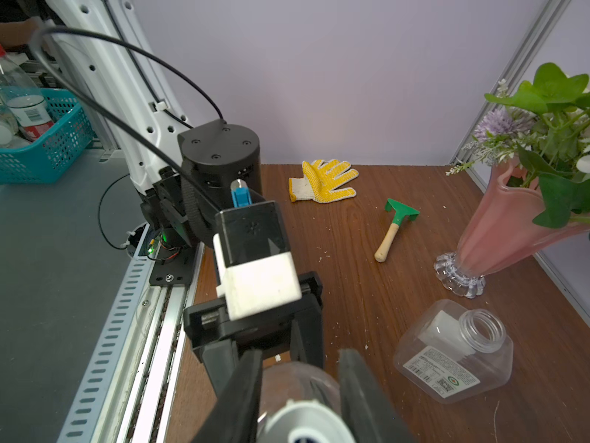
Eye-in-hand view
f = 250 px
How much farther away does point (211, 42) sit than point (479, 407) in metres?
about 0.166 meters
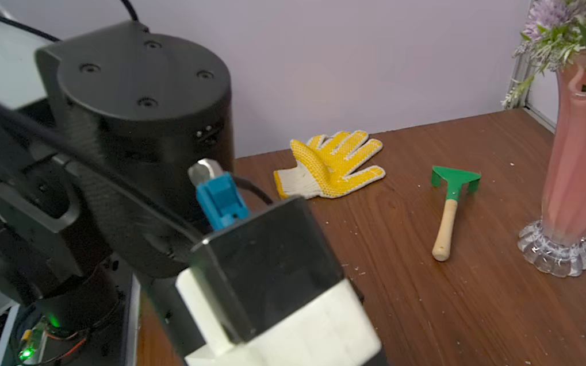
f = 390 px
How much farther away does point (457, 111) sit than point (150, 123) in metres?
about 0.613 meters
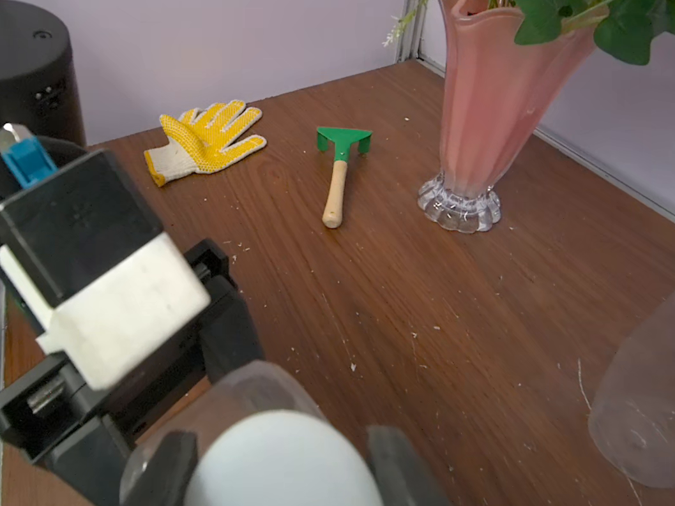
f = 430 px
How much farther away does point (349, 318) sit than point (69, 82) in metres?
about 0.276 meters
